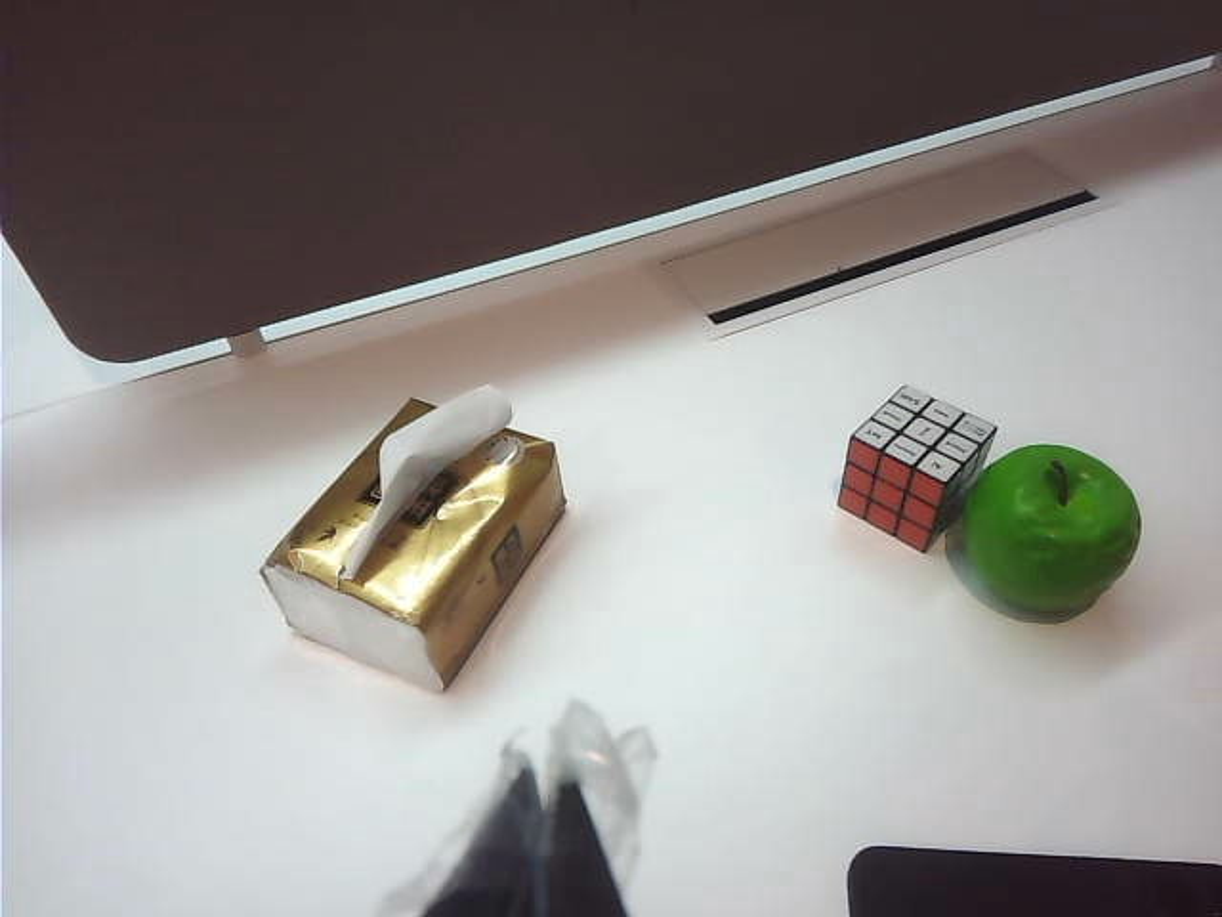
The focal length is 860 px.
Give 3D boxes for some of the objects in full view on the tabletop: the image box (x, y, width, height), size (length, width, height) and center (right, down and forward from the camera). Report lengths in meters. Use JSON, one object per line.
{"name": "green apple", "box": [962, 445, 178, 172], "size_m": [0.070, 0.066, 0.072], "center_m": [0.217, 0.043, 0.440]}
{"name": "gold tissue pack", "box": [262, 399, 303, 293], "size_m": [0.133, 0.096, 0.066], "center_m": [-0.096, 0.045, 0.467]}
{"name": "rubik's cube", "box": [838, 386, 159, 166], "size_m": [0.061, 0.059, 0.058], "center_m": [0.171, 0.010, 0.486]}

